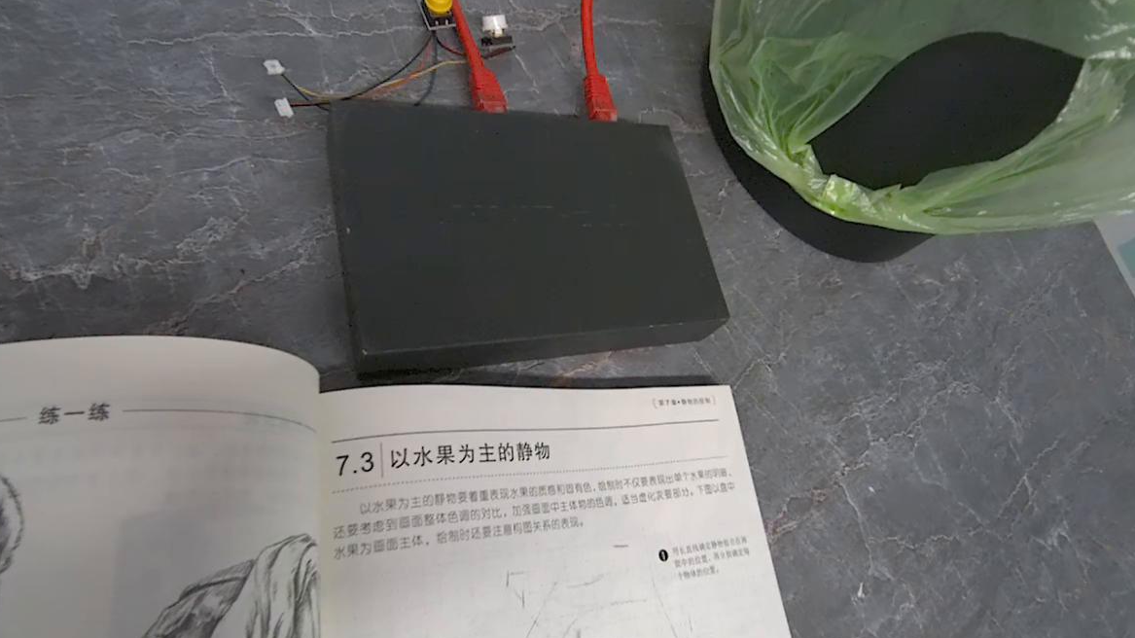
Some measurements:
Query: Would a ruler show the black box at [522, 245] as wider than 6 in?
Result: no
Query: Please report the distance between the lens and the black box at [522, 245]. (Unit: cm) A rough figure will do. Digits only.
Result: 27
